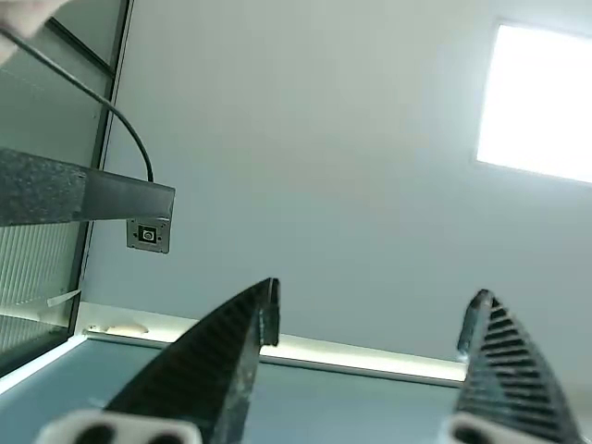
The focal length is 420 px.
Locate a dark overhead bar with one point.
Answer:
(55, 190)

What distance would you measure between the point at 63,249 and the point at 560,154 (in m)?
2.001

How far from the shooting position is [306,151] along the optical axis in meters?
1.683

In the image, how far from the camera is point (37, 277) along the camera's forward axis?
4.763 feet

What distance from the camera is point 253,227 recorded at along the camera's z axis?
5.476 feet

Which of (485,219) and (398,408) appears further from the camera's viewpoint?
(485,219)

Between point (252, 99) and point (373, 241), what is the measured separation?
75.1 cm

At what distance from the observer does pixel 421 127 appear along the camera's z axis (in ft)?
5.580

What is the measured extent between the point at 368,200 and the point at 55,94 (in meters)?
1.173

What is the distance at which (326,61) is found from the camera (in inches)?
66.75

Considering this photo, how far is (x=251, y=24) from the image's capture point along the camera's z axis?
169.0 cm

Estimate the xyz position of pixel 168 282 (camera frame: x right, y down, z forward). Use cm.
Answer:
(-54.6, 23.7, 165.8)

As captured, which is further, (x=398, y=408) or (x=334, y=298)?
(x=334, y=298)

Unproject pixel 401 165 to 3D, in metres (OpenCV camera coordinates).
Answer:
(0.387, -0.234, 1.694)

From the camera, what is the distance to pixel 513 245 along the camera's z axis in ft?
5.566

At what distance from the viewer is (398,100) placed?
5.580ft

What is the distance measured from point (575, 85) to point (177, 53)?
1.638 metres

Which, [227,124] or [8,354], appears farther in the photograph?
[227,124]
